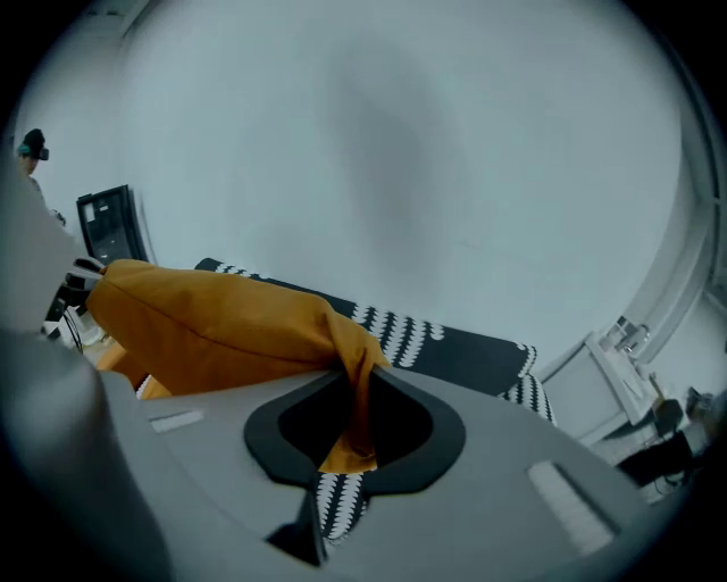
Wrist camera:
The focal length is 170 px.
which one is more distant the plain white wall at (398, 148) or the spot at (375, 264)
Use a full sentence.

Measured from the camera, the farther of the plain white wall at (398, 148) and the spot at (375, 264) is the spot at (375, 264).

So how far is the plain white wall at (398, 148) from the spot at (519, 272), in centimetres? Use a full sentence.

Taking depth into account, the plain white wall at (398, 148) and the spot at (519, 272) are 47.8 centimetres apart.

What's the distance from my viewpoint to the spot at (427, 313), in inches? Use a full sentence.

The spot at (427, 313) is at a depth of 21.1 inches.

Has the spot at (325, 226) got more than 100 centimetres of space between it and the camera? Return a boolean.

False

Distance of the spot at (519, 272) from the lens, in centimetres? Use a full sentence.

The spot at (519, 272) sits 40.5 centimetres from the camera.

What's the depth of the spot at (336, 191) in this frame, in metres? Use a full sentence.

The range from the camera to the spot at (336, 191) is 0.399 metres.

